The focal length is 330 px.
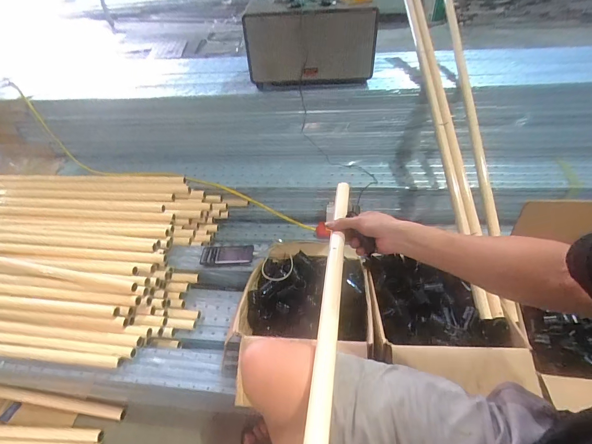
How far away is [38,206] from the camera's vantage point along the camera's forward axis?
1104 millimetres

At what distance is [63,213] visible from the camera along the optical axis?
1.082 meters

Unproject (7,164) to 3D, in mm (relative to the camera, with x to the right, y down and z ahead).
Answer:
(-1094, -217, 1258)

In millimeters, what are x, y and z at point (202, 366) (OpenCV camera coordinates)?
(-227, 349, 802)

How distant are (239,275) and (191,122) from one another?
0.563m

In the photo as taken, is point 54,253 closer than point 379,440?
No

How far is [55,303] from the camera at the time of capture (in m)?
0.870

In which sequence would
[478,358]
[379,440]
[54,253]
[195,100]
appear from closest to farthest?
[379,440] → [478,358] → [54,253] → [195,100]

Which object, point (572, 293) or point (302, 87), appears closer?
point (572, 293)

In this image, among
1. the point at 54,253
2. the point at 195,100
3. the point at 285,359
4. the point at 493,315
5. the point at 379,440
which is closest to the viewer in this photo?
the point at 379,440

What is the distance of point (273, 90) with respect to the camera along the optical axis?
107.1cm

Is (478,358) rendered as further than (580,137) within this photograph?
No

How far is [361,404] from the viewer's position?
398 millimetres

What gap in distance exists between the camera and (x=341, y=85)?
3.460 ft

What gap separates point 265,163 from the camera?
3.974 ft

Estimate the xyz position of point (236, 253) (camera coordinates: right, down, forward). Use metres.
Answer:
(-0.180, 0.096, 1.006)

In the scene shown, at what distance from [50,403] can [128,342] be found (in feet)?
0.975

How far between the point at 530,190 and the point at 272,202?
0.869 meters

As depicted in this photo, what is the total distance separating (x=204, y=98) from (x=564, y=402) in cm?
121.5

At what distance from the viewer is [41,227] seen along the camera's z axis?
41.04 inches

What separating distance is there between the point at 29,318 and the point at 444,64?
1.480 meters

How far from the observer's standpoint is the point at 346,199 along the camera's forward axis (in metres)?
0.748

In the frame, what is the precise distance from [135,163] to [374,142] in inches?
34.07
